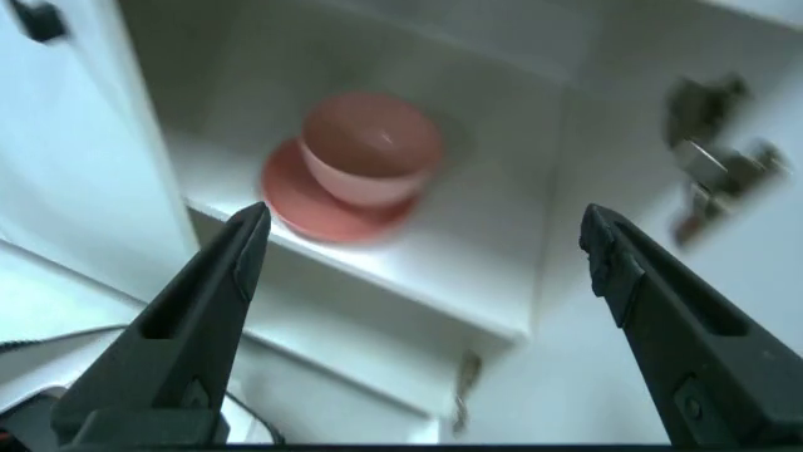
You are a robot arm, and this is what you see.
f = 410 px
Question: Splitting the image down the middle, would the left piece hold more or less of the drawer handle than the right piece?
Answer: more

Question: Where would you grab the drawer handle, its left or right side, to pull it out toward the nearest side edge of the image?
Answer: left

